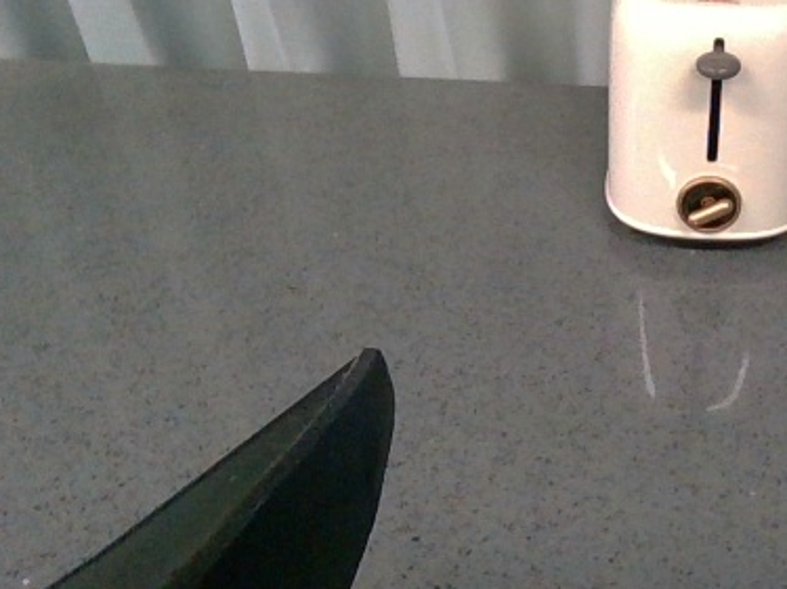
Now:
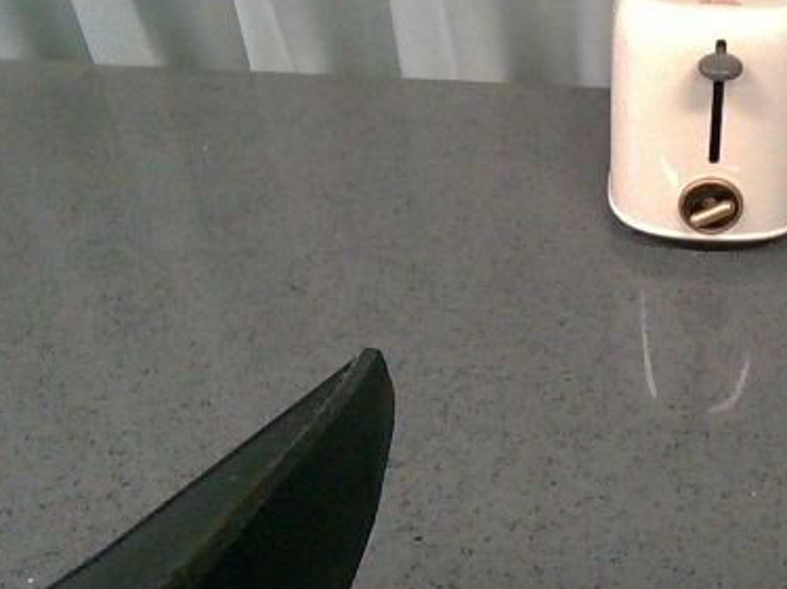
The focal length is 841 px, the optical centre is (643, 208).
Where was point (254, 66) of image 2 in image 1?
[252, 65]
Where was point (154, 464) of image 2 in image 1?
[150, 464]
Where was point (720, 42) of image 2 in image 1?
[718, 41]
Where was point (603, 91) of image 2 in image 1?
[601, 89]
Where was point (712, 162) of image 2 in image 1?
[710, 161]
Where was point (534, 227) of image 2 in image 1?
[531, 226]
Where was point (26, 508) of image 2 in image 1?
[21, 509]
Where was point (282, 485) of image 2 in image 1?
on the gripper
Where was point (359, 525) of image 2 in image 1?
on the gripper
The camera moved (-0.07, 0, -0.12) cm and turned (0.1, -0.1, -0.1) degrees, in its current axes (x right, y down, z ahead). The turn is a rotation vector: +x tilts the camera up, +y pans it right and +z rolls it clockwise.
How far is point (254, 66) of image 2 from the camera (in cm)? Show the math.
In image 1: (252, 65)
Lens distortion: small
With the camera's turn undone = (252, 65) rotated by (-0.1, 0.1, 0.1) degrees = (254, 66)
Disparity in x = 254 - 254 = 0 px, too small to triangulate
Estimated depth ≈ 79.8 cm
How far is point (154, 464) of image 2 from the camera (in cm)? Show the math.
In image 1: (150, 464)
Lens distortion: small
With the camera's turn undone = (150, 464) rotated by (-0.1, 0.1, 0.1) degrees = (151, 464)
Disparity in x = 151 - 154 = -3 px, too small to triangulate
Estimated depth ≈ 39.9 cm
